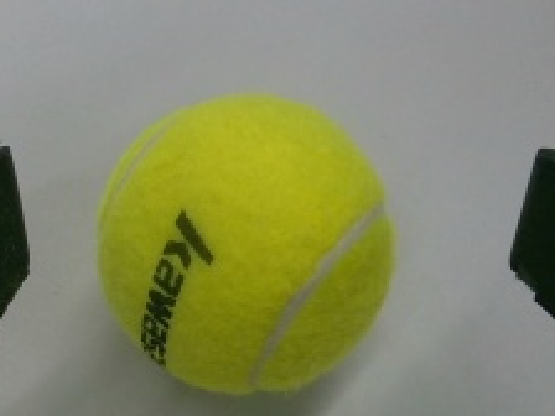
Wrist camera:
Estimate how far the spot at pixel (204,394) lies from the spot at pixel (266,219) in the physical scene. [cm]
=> 6.6 centimetres
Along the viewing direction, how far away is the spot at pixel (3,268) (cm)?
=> 8.4 centimetres
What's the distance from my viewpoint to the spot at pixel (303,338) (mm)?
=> 98 millimetres
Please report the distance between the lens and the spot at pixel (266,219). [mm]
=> 92 millimetres
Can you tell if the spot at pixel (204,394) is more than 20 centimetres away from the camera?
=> no
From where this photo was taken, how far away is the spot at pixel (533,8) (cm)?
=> 23.3 centimetres
